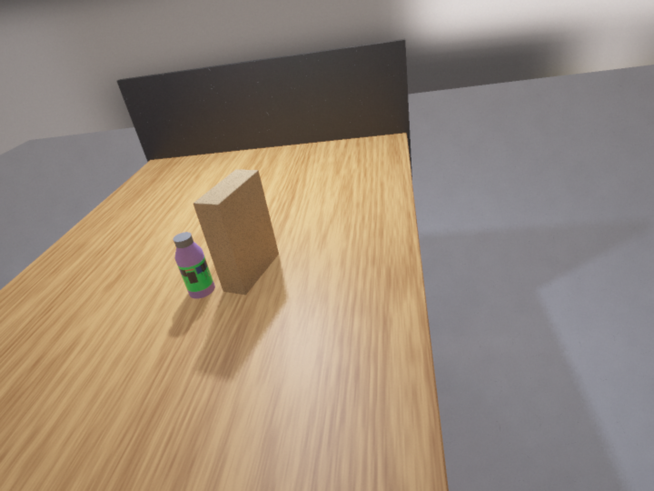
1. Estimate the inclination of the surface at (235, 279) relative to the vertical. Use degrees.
0
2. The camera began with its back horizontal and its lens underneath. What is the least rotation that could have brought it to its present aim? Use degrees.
58
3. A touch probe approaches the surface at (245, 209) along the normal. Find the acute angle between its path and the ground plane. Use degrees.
0
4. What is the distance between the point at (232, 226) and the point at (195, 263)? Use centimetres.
9
